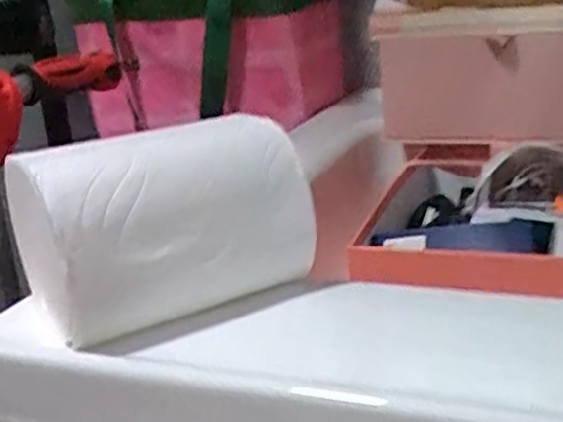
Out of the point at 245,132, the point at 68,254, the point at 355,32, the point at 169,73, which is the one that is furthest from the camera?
the point at 169,73

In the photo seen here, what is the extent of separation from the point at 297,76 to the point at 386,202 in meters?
0.17

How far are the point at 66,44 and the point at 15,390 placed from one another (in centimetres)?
70.6

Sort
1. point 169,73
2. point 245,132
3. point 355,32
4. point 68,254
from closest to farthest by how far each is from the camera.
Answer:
point 68,254, point 245,132, point 355,32, point 169,73

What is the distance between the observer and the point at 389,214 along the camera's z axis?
30.17 inches

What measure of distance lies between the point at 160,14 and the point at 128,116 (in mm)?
132

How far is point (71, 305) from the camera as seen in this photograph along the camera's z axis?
0.981ft

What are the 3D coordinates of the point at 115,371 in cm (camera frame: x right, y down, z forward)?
(-7.2, 7.0, 30.2)

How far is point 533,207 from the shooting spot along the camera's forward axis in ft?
1.87

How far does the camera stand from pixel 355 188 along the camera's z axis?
2.512 ft

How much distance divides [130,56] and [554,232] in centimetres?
52.7

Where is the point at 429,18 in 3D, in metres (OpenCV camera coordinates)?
(0.143, -0.187, 0.679)

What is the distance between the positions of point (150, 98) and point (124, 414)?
68.0 centimetres

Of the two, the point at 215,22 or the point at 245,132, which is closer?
the point at 245,132

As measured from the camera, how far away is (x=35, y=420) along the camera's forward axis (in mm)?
324

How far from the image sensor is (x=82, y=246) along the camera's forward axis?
294 millimetres

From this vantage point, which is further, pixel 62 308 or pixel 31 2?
pixel 31 2

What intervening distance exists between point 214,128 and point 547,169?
0.31 m

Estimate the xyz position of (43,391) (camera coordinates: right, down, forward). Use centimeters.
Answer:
(-10.9, 8.3, 31.7)

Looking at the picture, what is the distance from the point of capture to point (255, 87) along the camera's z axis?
0.82m

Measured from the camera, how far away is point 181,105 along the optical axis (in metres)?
0.87

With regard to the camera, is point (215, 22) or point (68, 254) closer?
point (68, 254)

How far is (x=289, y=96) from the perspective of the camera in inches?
31.23
